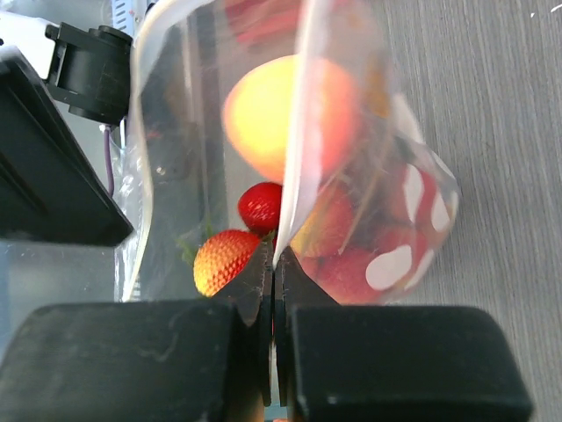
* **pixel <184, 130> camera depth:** 43.9 cm
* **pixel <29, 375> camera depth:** 3.1 cm
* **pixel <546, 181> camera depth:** 28.3 cm
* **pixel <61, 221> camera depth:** 13.2 cm
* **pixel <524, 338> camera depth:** 28.8 cm
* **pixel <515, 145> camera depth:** 29.2 cm
